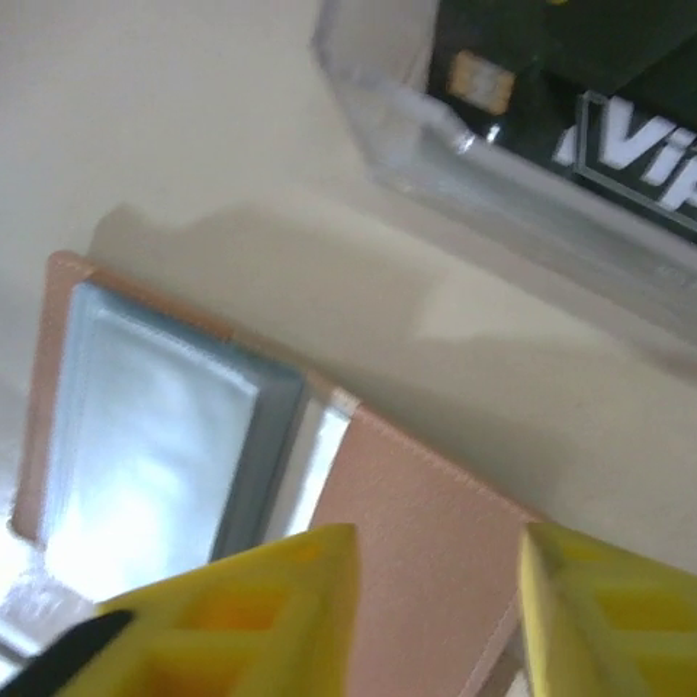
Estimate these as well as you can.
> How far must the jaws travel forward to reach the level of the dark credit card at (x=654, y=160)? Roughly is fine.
~3 cm
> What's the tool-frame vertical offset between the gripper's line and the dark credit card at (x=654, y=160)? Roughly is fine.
Up 6 cm
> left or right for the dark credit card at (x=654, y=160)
Right
